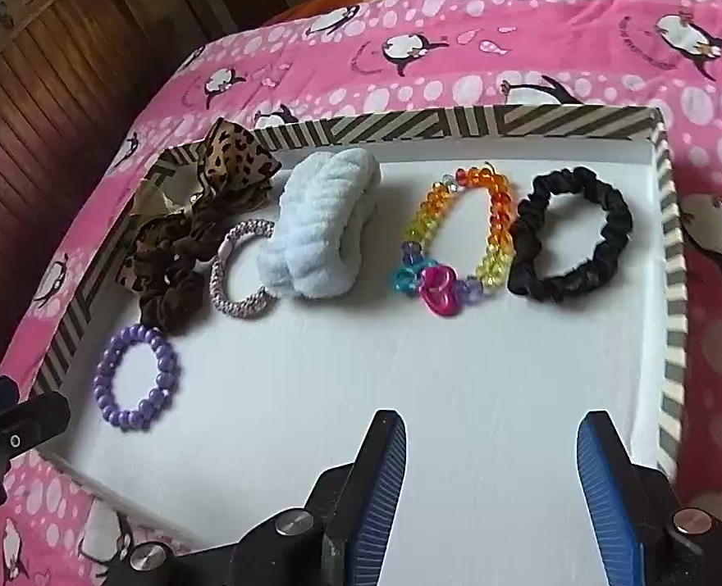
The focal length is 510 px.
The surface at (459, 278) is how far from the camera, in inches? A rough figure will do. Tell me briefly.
9 in, roughly.
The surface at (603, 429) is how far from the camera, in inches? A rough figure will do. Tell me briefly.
4 in, roughly.
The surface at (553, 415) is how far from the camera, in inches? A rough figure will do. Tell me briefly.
7 in, roughly.
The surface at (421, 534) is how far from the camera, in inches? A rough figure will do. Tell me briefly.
7 in, roughly.
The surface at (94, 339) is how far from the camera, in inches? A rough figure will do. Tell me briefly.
12 in, roughly.
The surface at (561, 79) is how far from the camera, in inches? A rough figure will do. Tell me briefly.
10 in, roughly.
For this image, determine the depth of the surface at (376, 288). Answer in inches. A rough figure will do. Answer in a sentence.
Its depth is about 9 in.
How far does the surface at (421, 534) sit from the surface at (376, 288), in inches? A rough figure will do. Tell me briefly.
Around 5 in, point to point.
